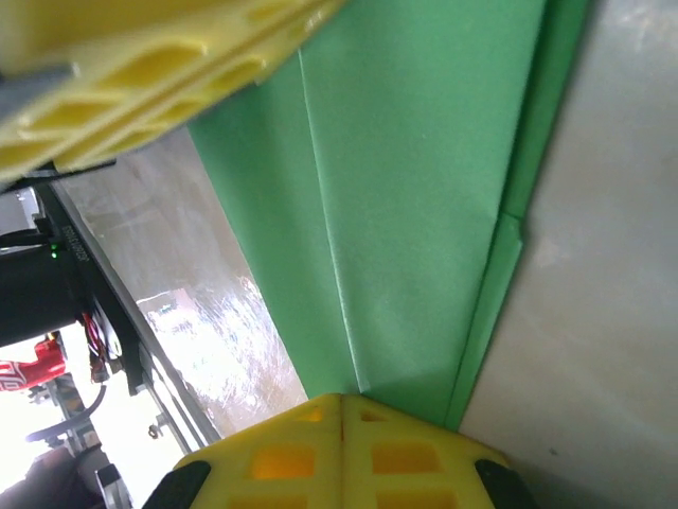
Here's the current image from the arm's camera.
the spot at (324, 415) observed depth (cm) = 8
the spot at (421, 386) observed depth (cm) = 7
the spot at (203, 172) observed depth (cm) = 12
the spot at (291, 122) observed depth (cm) = 8
the spot at (614, 228) observed depth (cm) = 5
